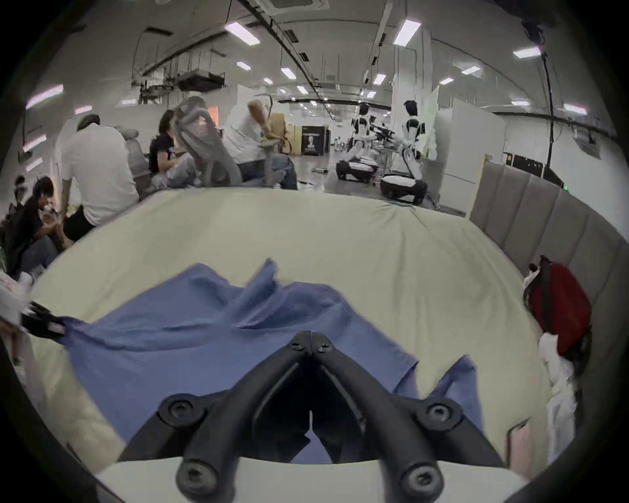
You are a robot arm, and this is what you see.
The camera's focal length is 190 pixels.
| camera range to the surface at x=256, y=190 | 88 centimetres |
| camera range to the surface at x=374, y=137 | 278 centimetres |
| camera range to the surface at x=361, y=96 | 532 centimetres |
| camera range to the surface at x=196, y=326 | 24 centimetres |
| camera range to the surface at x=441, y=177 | 225 centimetres |
